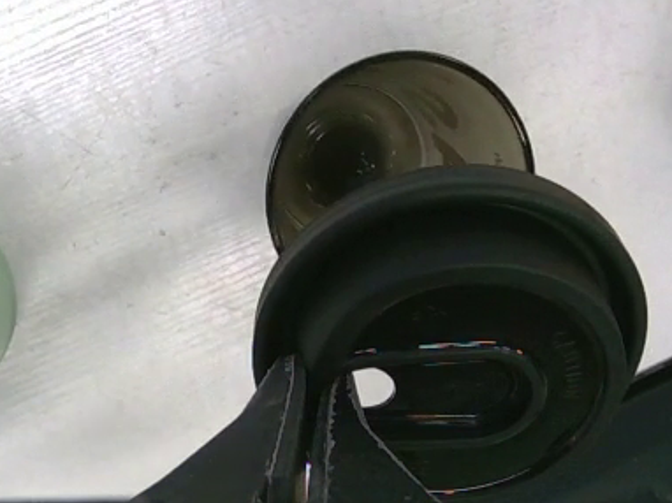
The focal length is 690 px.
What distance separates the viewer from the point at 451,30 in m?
0.306

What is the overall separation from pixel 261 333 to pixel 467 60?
209 mm

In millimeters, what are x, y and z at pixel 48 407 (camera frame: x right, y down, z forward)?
(-131, 71, 311)

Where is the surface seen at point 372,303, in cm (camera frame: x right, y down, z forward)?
(0.7, 1.0, 12.8)

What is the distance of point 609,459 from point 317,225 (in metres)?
0.320

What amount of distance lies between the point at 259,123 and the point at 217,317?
0.291 ft

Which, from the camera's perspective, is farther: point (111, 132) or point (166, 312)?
point (166, 312)

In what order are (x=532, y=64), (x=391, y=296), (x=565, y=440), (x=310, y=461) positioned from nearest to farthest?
(x=310, y=461) < (x=391, y=296) < (x=565, y=440) < (x=532, y=64)

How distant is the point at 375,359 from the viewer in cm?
13.6

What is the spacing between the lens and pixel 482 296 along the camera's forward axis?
5.22 inches

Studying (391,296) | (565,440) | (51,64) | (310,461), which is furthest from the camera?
(51,64)

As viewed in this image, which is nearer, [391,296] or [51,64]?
[391,296]

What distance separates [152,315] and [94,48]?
114 millimetres

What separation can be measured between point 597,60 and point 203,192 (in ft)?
0.622

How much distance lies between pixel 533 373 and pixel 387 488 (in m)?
0.071

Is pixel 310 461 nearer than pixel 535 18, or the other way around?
pixel 310 461

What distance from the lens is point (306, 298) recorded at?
14.0 cm

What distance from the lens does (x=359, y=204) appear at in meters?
0.134

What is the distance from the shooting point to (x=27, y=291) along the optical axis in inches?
11.66

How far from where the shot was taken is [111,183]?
0.293 m

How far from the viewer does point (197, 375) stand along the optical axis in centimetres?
32.2

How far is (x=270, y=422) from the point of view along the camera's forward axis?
0.104m

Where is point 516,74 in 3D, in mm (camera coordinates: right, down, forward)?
(81, -79, 317)
